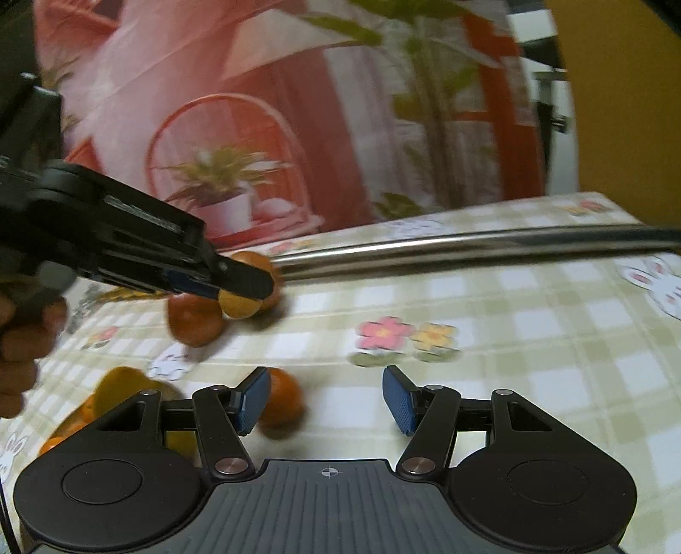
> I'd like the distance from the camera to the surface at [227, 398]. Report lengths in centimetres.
10.3 cm
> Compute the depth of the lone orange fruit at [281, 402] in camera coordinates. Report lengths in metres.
0.179 m
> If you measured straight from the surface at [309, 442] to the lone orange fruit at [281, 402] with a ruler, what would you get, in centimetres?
2.9 cm
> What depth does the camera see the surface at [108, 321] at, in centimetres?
44.8 cm
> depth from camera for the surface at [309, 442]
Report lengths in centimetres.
17.3 cm
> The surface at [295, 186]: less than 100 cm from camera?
yes
